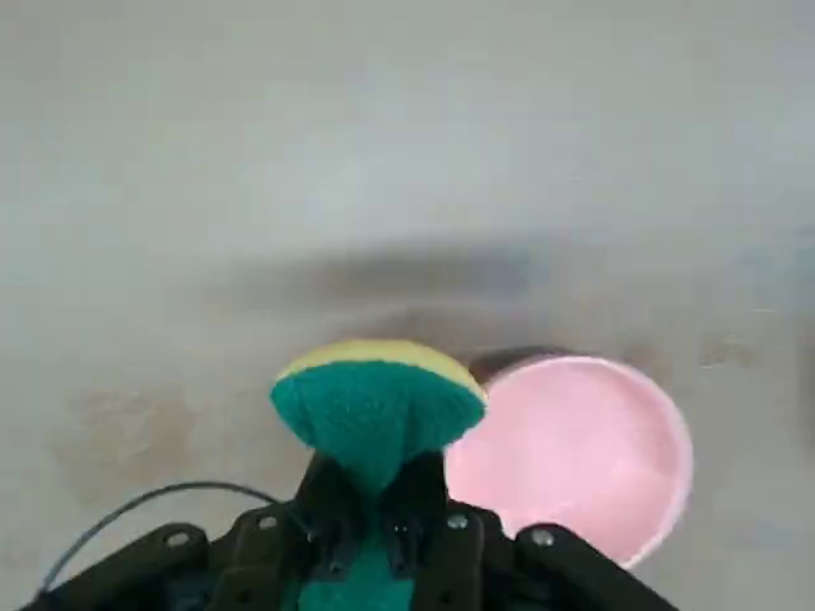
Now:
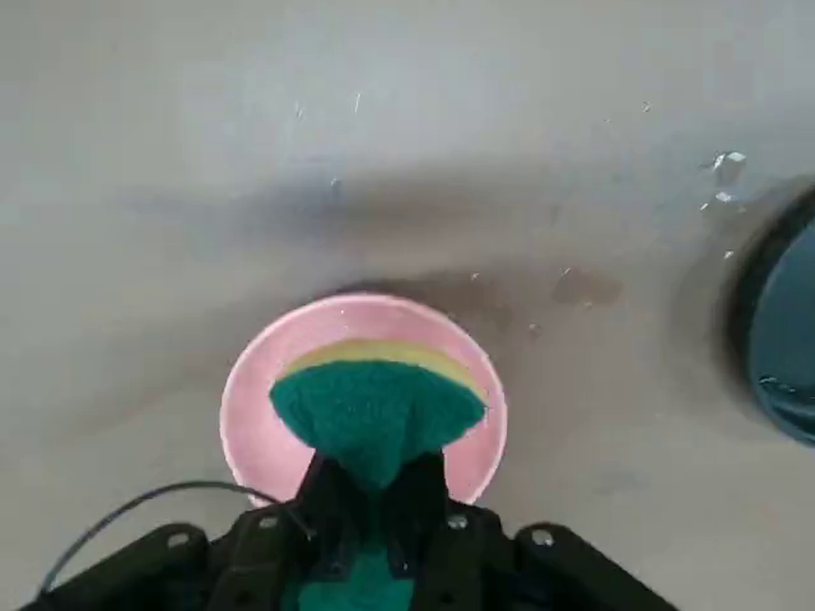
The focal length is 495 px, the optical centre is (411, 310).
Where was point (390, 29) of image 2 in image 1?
[581, 136]
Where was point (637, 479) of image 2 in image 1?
[775, 533]
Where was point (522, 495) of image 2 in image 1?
[667, 546]
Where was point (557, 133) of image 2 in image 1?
[712, 220]
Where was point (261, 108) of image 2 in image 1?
[471, 196]
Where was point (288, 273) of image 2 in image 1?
[477, 333]
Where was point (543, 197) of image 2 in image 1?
[698, 273]
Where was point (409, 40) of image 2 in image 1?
[596, 144]
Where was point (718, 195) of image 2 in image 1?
out of view
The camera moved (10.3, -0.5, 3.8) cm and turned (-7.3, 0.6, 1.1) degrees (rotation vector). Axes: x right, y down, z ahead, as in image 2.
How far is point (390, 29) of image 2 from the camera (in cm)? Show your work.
In image 1: (581, 136)
Lens distortion: small
Corrected for the turn = (581, 136) rotated by (7.3, -0.6, -1.1) degrees = (580, 59)
Parallax in x = 580 - 390 = 190 px
Pixels from centre = 580 - 411 = 169 px
Depth = (focal length × move right - pixels from centre × move ahead) / parallax = (495 × 10.3 - 169 × 3.8) / 190 = (5098.5 - 642.2) / 190 = 4456.3 / 190 = 23.5 cm
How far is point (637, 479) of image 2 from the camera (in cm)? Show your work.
In image 1: (775, 533)
Lens distortion: small
Corrected for the turn = (775, 533) rotated by (7.3, -0.6, -1.1) degrees = (754, 453)
Parallax in x = 754 - 637 = 117 px
Pixels from centre = 754 - 411 = 343 px
Depth = (focal length × move right - pixels from centre × move ahead) / parallax = (495 × 10.3 - 343 × 3.8) / 117 = (5098.5 - 1303.4) / 117 = 3795.1 / 117 = 32.4 cm
